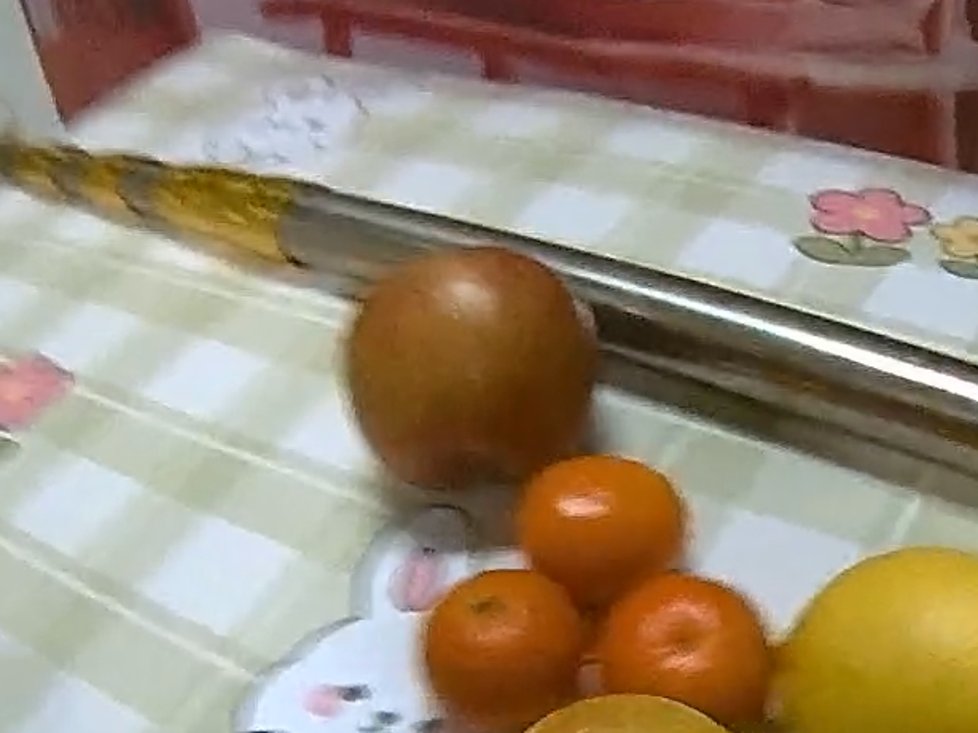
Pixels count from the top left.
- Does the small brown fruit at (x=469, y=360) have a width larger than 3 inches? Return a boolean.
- False
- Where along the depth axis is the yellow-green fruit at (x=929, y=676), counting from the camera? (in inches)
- 8.3 inches
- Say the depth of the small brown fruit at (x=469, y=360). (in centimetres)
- 28.2 centimetres
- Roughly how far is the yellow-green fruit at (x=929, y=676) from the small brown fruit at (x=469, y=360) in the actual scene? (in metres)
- 0.135 metres
